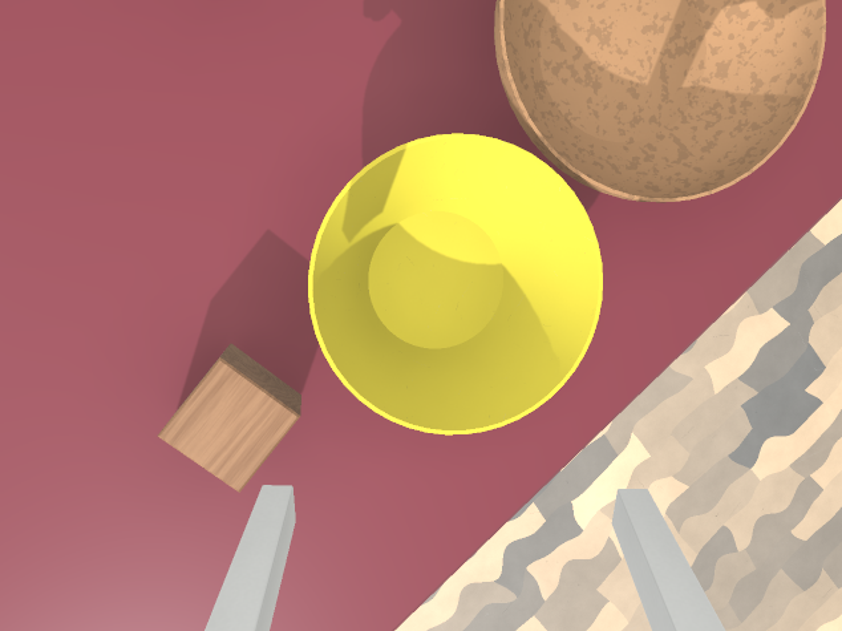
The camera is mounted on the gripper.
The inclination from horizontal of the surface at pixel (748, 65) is 40°.
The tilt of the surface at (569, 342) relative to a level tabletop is 65°.
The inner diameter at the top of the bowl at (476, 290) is 0.084m.
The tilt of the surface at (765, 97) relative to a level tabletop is 57°.
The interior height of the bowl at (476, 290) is 0.036m.
